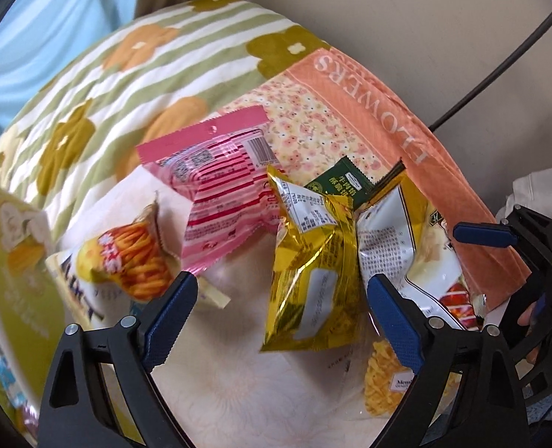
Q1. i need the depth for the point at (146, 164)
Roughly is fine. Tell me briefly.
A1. About 15 cm.

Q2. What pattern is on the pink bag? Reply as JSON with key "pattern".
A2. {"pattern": "stripes"}

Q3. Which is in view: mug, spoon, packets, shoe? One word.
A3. Packets

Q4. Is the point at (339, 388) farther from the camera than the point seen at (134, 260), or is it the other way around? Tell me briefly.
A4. The point at (339, 388).

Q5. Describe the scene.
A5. Several colourful packets, including a pink striped one and a shiny gold-yellow one, lie close together on patterned fabric. Black gripper fingers with blue parts reach in from the bottom and right edges. Striped fabric with a floral print and an orange-red border with lettering are visible behind the packets.

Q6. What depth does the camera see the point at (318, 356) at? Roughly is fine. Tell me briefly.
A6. 17 cm or so.

